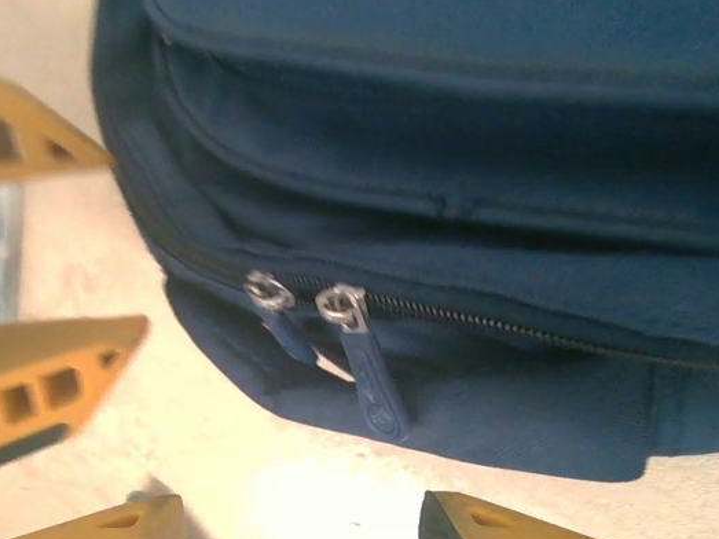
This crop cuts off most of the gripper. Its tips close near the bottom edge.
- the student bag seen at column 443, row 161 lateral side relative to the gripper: right
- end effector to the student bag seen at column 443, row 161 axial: 0.072 m
